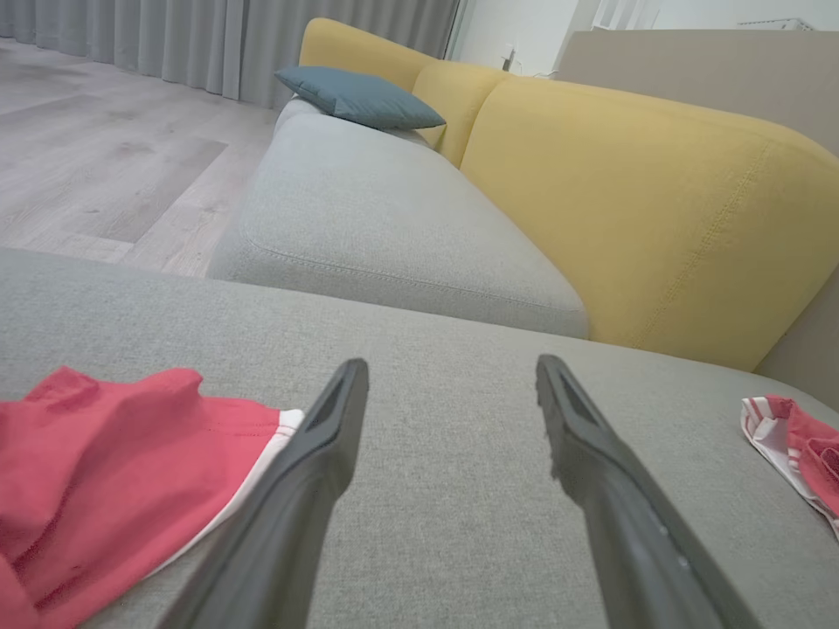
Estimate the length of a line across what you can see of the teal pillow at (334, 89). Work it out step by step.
True span ≈ 65.0 cm
Edges: (275, 73), (444, 121)
Span in pixels = √((444 - 275)² + (121 - 73)²) = 176 px
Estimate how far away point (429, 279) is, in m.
0.58
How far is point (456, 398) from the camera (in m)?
0.29
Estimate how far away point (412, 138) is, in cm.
165.6
